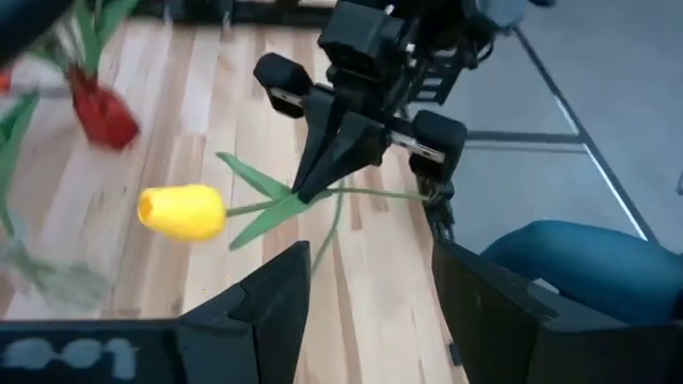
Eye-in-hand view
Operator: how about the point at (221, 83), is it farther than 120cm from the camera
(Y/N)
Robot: N
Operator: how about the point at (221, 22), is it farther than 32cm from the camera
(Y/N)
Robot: Y
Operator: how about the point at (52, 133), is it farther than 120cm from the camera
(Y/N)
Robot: N
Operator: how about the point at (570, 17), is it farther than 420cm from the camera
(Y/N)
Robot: N
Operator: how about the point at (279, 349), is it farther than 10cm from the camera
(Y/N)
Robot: N
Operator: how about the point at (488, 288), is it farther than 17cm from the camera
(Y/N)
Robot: N
